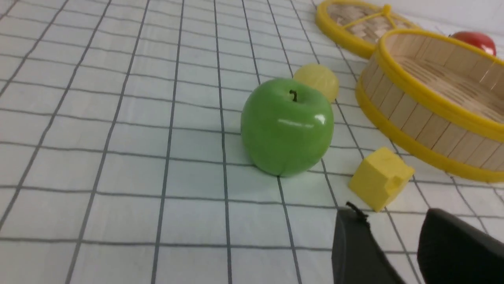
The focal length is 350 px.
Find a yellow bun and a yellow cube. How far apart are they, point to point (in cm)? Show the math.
Yellow bun: at (314, 74), depth ≈ 39.8 cm
Yellow cube: at (382, 176), depth ≈ 29.6 cm
Offset in the image plane ≈ 11.3 cm
Depth offset = 39.8 - 29.6 = 10.2 cm
Straight-line distance = √(offset in the image plane² + depth offset²) = √(11.3² + 10.2²) = 15.2 cm
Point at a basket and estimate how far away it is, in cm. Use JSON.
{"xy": [417, 113], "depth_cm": 37.0}
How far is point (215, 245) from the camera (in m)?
0.250
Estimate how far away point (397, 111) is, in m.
0.388
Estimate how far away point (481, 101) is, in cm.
46.5
